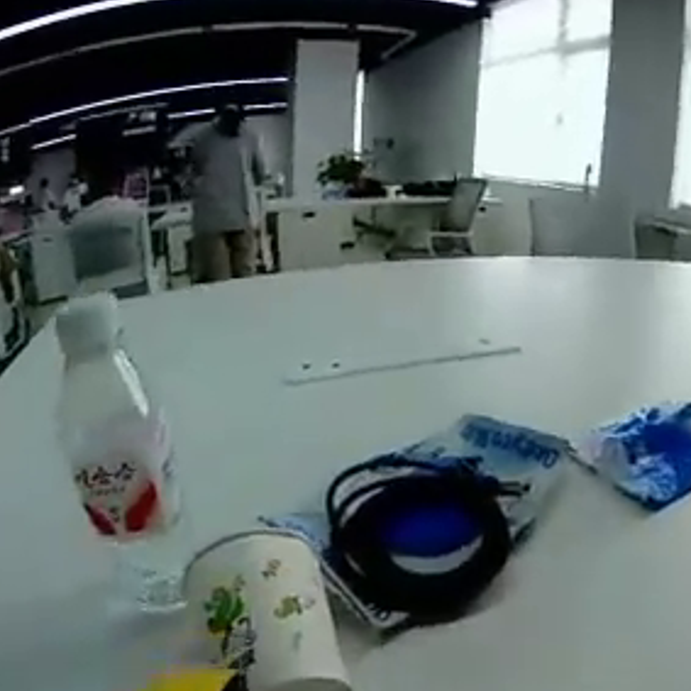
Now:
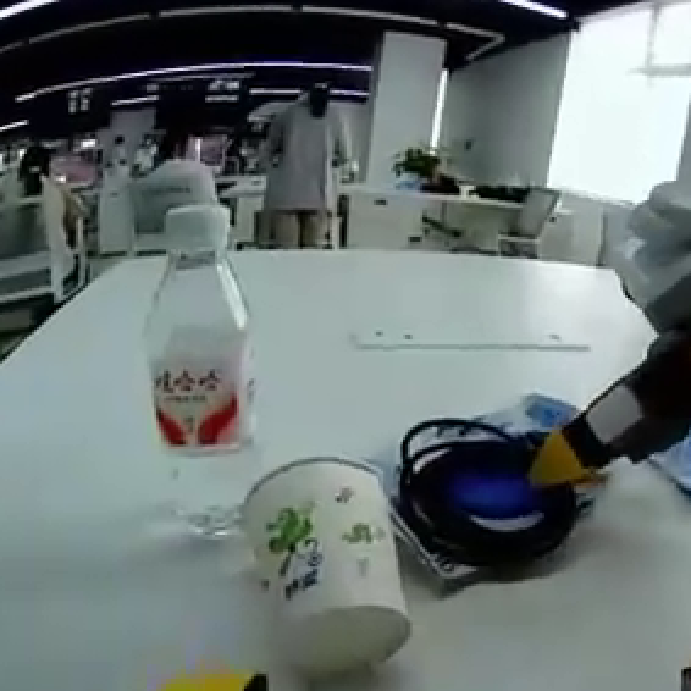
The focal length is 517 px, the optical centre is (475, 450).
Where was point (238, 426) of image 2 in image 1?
[161, 508]
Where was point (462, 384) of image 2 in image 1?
[393, 409]
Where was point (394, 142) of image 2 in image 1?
[317, 151]
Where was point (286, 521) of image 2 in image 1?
[221, 600]
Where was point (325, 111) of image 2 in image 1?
[239, 131]
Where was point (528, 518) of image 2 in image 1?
[464, 551]
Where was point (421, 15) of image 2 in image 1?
[331, 20]
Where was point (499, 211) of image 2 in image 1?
[428, 207]
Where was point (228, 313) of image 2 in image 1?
[130, 402]
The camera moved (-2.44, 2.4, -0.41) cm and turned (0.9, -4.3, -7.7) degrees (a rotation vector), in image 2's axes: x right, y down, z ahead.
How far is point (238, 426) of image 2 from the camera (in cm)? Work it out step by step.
In image 1: (161, 508)
Lens distortion: too large to triangulate
Depth ~ 23.5 cm
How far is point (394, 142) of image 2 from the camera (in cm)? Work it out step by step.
In image 1: (317, 151)
Lens distortion: too large to triangulate
Depth ~ 512.1 cm
